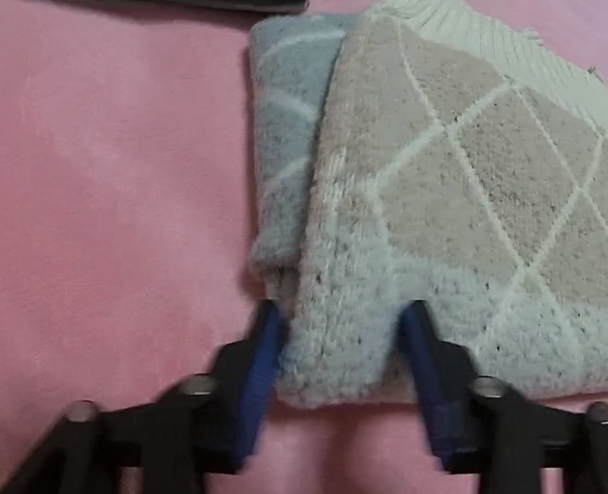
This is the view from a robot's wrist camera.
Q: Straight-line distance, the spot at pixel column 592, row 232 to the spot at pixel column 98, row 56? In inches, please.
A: 11.1 inches
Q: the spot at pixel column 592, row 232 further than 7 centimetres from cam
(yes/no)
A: yes
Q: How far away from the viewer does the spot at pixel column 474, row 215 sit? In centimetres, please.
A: 14.5 centimetres
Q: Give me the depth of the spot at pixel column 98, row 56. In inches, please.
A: 7.2 inches
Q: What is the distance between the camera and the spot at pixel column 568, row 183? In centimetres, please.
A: 16.9 centimetres
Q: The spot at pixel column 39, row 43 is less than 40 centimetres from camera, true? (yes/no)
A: yes
